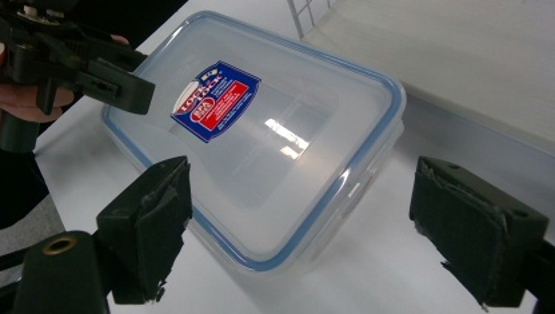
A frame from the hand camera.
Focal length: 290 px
Distance, the surface at (472, 189) to the container @ (260, 142)? Measure in cm.
10.2 cm

whats closer to the camera the container @ (260, 142) or the surface at (374, 185)
the container @ (260, 142)

Which object lies further away from the lens, the surface at (472, 189) or the surface at (303, 166)?
the surface at (303, 166)

Need depth of the surface at (456, 30) from the camera. Measure in cm.
21.1 cm

How far is it from the surface at (374, 185) over to the surface at (99, 143)? Measure in cm.
28.0 cm

Can you tell how far the surface at (164, 230) is from the camera? Measure in cm.
7.5 cm

For this photo, is the surface at (350, 24) or the surface at (99, 143) closer to the camera?
the surface at (350, 24)

